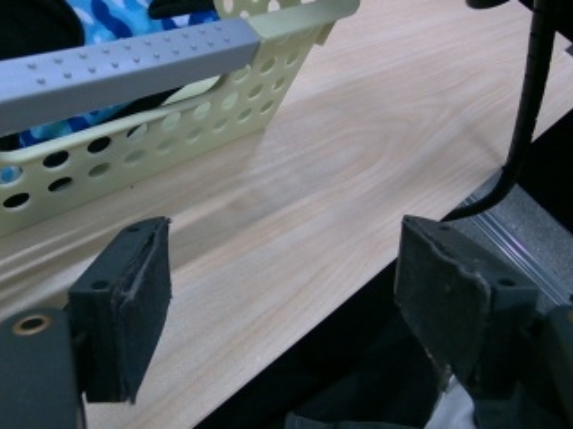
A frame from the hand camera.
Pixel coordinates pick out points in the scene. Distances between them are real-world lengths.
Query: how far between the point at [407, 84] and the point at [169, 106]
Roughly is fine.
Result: Close to 227 mm.
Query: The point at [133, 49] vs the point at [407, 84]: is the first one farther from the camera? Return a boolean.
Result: false
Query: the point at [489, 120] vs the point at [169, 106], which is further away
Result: That would be the point at [489, 120].
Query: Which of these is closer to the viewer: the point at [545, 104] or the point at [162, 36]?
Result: The point at [162, 36].
